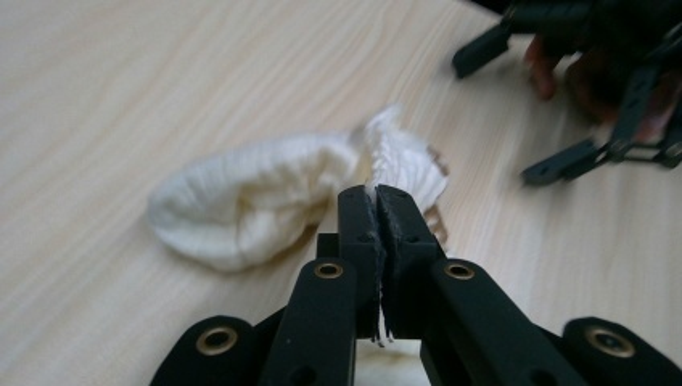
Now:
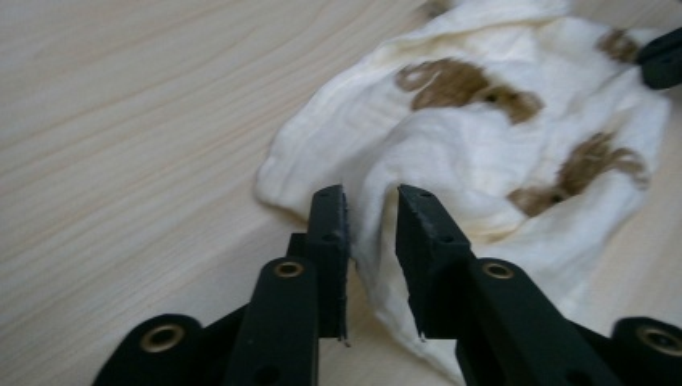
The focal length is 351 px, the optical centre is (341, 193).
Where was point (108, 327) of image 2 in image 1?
out of view
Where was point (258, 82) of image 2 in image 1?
[29, 207]
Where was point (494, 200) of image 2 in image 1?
hidden
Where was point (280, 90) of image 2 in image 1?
[62, 210]
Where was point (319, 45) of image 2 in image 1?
[106, 138]
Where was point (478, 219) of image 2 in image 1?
hidden
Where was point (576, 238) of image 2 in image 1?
hidden
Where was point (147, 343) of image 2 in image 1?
on the gripper
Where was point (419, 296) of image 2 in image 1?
on the gripper
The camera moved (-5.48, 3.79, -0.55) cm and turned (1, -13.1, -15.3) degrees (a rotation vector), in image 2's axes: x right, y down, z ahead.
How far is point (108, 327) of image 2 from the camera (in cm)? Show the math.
Match in image 1: out of view, so can't triangulate
Depth by eye ≈ 12.9 cm
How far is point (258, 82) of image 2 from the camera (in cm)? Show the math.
Match in image 1: (29, 207)
Lens distortion: small
Corrected for the turn = (29, 207) rotated by (-1, 13.1, 15.3) degrees = (155, 150)
Disparity in x = 155 - 258 = -103 px
Pixels from centre = 155 - 341 = -186 px
Depth = (focal length * move right - pixels from centre * move ahead) / disparity = (351 * (-5.48) - (-186) * (-0.55)) / (-103) = (-1923.48 - 102.3) / (-103) = -2025.78 / (-103) = 19.7 cm
